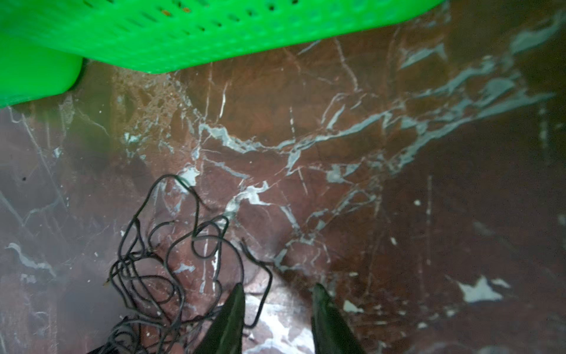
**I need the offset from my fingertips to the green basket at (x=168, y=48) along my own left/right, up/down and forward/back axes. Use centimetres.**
5.0 centimetres to the left, 9.6 centimetres up and 5.0 centimetres forward.

